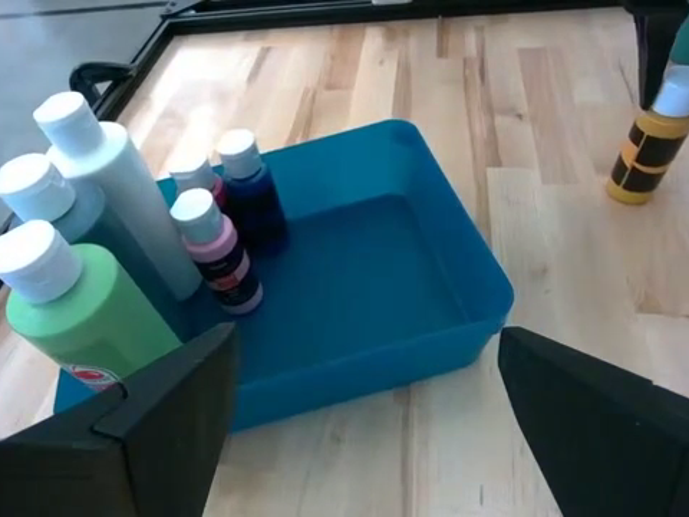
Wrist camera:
Is the tray located at (441, 310) out past 0.2 m from the camera? Write 1 for yes and 0 for no.
1
What's the as-the-crow-flies distance from the spot at (263, 299) to the tray located at (441, 310)?
0.130 m
How far does the spot at (241, 75) sit from the spot at (454, 184)?
0.307 m
So how far away from us is the spot at (241, 75) in this picture?
0.554 m
